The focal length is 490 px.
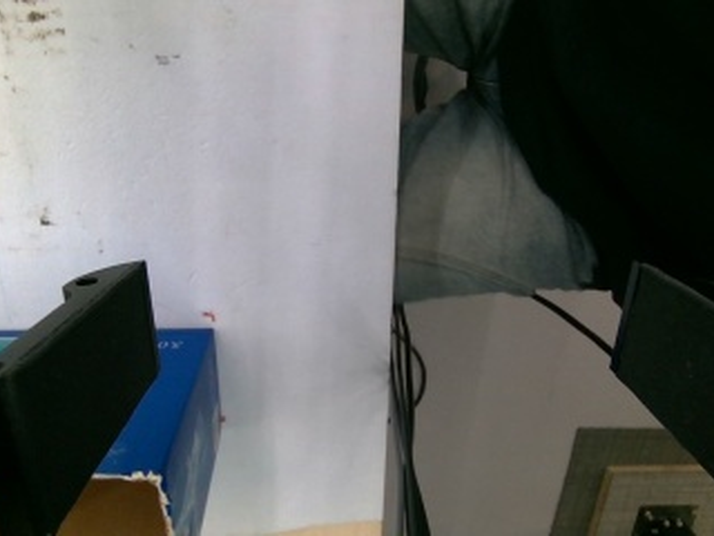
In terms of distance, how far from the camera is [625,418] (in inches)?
50.01

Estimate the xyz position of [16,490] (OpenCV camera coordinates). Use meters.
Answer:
(-0.046, 0.030, 0.063)

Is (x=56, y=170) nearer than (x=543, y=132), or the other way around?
(x=56, y=170)

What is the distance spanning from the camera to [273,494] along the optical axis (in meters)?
0.441

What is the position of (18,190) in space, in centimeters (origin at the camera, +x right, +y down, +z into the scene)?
(-24.0, -5.5, 33.3)

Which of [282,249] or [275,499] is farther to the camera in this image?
[275,499]

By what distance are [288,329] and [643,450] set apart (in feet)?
4.290

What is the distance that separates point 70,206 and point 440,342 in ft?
2.973

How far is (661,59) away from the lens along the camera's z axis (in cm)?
31.4

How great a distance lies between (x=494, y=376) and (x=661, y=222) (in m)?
0.863

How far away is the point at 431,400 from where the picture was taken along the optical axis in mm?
1171

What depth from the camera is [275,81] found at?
33.3 cm

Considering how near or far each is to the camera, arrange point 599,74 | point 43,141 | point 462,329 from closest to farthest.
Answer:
point 43,141
point 599,74
point 462,329

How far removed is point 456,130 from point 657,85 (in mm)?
195

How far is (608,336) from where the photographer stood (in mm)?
1189

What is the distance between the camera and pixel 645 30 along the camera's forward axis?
12.46 inches

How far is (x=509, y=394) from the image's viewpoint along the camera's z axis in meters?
1.199

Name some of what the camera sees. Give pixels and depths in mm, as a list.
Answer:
- carton (186, 412): 284 mm
